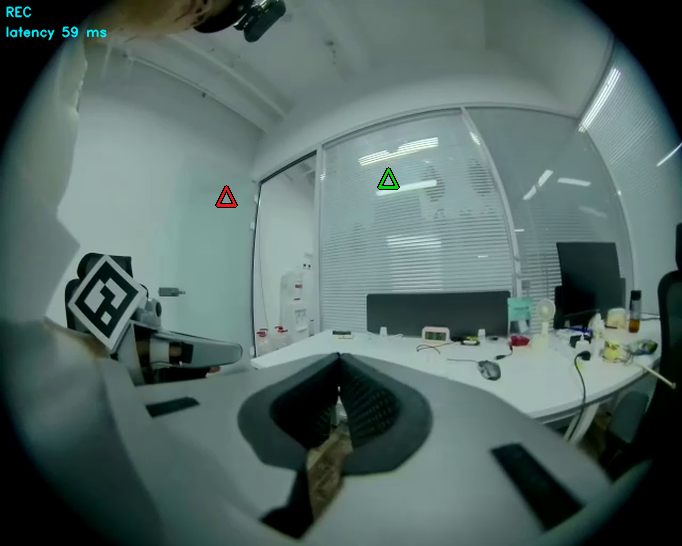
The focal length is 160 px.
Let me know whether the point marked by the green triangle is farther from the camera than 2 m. No
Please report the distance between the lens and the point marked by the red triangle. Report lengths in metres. Close to 1.37 m.
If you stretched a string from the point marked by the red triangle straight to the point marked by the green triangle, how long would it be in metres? Around 1.58 m, point to point.
